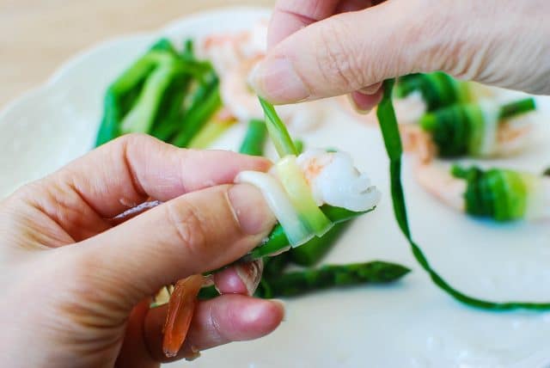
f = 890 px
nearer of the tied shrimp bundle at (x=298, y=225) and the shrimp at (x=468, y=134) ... tied shrimp bundle
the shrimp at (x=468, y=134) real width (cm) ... 2.5
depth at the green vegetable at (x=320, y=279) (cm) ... 39.7
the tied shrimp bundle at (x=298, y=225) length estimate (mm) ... 88
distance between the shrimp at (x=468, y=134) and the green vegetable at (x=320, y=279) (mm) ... 114
